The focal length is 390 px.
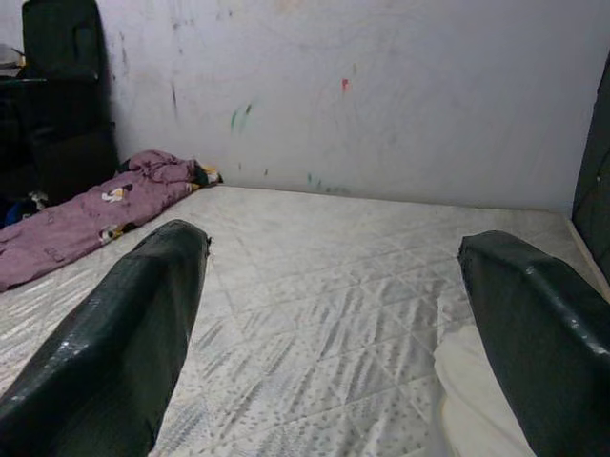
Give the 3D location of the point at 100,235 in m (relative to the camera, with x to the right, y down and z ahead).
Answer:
(-0.623, 0.034, 1.173)

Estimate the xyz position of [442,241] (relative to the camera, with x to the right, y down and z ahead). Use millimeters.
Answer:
(366, 46, 1042)

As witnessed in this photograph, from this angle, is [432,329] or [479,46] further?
[479,46]

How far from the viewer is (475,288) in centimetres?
9.7

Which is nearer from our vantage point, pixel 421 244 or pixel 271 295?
pixel 271 295

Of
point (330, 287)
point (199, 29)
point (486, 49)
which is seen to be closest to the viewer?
point (330, 287)

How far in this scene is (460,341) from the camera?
0.56 meters

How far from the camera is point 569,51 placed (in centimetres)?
100.0

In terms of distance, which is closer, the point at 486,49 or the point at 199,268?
the point at 199,268

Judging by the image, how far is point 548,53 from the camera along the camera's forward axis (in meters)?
1.02

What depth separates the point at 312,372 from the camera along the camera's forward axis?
646 mm

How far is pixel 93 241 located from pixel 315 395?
2.854 ft

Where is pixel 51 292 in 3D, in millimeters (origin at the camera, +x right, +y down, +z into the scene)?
(-611, 164, 929)

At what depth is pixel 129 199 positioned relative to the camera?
4.633ft

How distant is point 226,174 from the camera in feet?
5.31

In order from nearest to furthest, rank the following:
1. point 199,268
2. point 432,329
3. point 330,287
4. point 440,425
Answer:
point 199,268 < point 440,425 < point 432,329 < point 330,287

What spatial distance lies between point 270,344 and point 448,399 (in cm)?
34.4

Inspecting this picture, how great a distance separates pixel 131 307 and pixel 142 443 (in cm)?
2.6

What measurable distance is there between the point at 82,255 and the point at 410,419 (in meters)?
0.97

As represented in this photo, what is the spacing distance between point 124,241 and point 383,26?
102.0 centimetres

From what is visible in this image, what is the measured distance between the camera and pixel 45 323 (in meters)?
0.82

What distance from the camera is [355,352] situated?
68.3 centimetres

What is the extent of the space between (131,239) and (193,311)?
120.7cm
